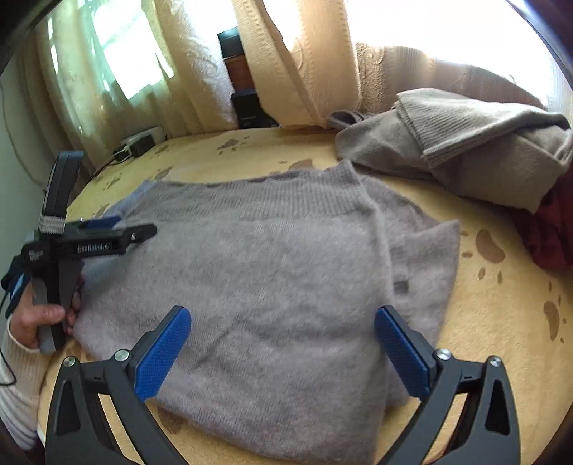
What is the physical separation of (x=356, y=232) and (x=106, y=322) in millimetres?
254

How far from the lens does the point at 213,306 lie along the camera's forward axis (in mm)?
156

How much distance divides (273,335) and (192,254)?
0.11 metres

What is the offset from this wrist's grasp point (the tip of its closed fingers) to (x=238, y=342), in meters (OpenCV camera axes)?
(-0.032, 0.031, 0.006)

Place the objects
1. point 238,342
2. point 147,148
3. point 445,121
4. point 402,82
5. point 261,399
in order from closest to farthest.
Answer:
point 261,399 < point 238,342 < point 445,121 < point 402,82 < point 147,148

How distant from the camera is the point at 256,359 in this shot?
125 mm

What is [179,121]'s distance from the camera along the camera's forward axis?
440 mm

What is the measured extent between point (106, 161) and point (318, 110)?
622 millimetres

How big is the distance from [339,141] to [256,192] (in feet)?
0.47

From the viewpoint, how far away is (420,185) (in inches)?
8.61

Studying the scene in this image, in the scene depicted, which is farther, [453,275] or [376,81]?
[376,81]

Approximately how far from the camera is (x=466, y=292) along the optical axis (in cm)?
14.4

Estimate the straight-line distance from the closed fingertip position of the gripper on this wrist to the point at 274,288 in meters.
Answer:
0.03

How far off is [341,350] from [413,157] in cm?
21.4

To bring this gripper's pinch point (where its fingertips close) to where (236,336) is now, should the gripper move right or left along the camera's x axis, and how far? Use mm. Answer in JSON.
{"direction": "left", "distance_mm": 33}

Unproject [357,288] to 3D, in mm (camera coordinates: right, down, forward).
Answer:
(53, 33, 151)

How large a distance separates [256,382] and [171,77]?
533 millimetres

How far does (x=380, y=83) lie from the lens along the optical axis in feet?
0.86

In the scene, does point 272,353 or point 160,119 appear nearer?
point 272,353

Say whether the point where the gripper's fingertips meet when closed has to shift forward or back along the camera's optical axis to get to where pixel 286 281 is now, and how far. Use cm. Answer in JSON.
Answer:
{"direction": "forward", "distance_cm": 3.5}

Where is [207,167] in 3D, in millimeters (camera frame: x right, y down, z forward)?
(-118, -116, 313)

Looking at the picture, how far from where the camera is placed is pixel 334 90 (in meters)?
0.24

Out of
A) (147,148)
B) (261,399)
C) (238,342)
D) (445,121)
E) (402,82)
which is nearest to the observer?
(261,399)

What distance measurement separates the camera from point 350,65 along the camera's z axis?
8.24 inches

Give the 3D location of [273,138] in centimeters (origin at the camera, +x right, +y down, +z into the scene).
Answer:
(-1.8, -18.0, 35.2)

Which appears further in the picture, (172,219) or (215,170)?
(215,170)

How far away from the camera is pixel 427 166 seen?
194 mm
